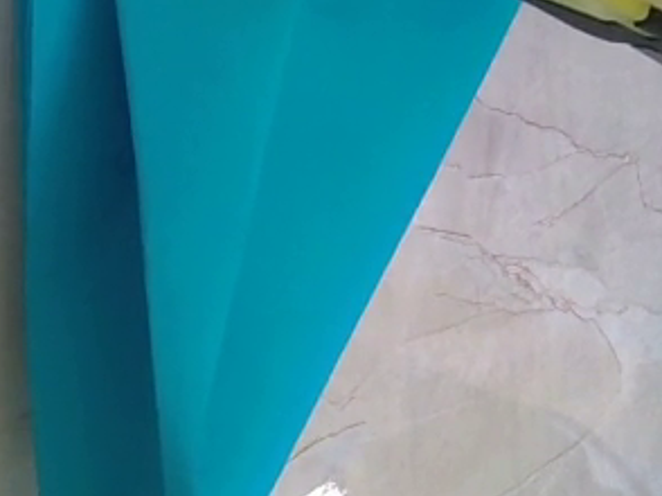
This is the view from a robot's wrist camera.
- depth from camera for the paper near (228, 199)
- about 109 mm
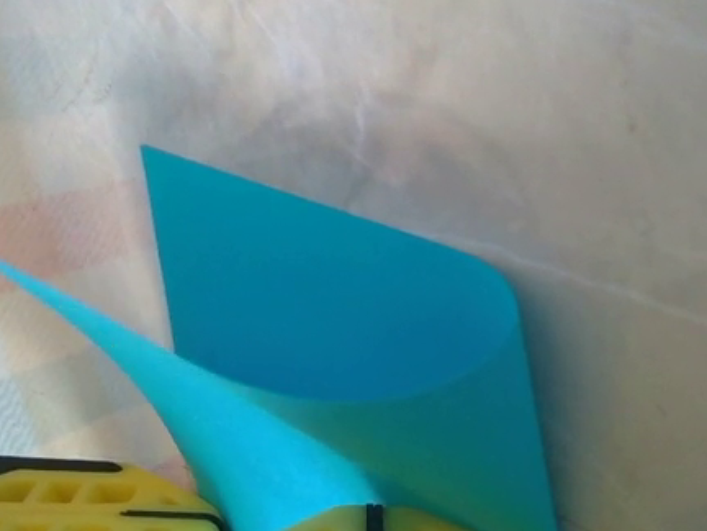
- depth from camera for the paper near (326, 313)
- about 92 mm
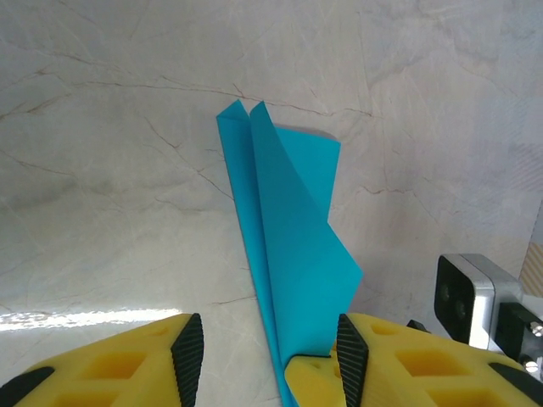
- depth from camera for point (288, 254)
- about 159 mm
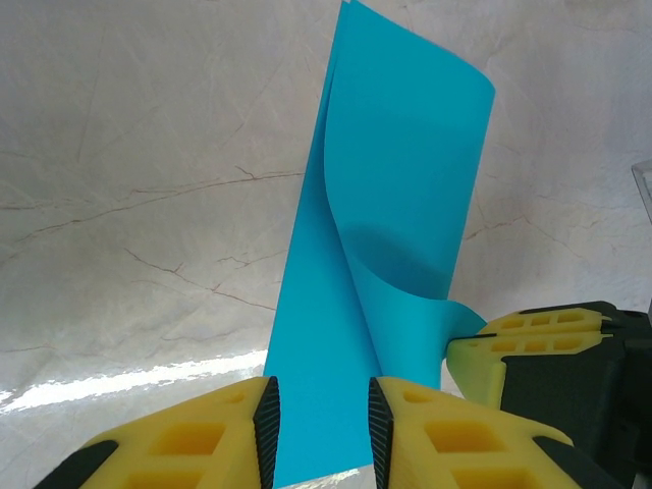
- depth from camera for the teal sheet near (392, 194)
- about 169 mm
